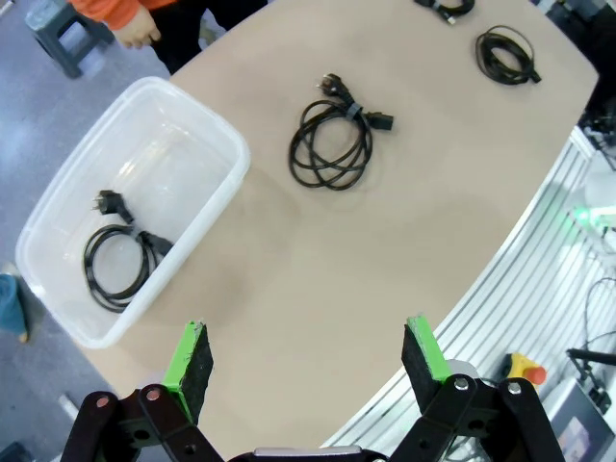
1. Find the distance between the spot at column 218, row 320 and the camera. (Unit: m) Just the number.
0.49
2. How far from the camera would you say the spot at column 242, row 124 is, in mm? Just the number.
524
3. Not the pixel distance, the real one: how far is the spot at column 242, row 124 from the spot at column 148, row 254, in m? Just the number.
0.24
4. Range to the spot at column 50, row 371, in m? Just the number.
1.29
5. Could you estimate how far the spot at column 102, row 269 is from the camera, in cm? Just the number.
47
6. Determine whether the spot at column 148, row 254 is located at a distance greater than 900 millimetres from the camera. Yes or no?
No.
